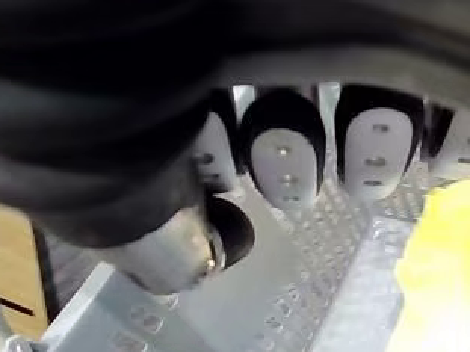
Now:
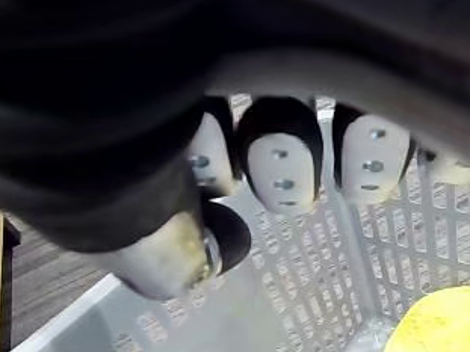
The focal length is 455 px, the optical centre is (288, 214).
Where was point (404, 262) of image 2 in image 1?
hidden
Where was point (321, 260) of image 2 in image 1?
hidden
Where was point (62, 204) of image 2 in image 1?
on the gripper
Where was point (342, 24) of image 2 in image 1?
on the gripper
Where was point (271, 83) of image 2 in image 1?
on the gripper
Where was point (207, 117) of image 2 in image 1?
on the gripper
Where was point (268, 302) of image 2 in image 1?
hidden
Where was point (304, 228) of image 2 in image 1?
hidden
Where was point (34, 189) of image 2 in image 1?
on the gripper
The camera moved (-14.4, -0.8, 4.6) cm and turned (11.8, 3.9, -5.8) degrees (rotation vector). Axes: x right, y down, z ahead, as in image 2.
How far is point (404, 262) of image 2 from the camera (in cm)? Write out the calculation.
In image 1: hidden, so can't triangulate
Estimated depth ≈ 31.8 cm
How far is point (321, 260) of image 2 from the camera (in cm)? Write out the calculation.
In image 1: hidden, so can't triangulate
Estimated depth ≈ 29.9 cm
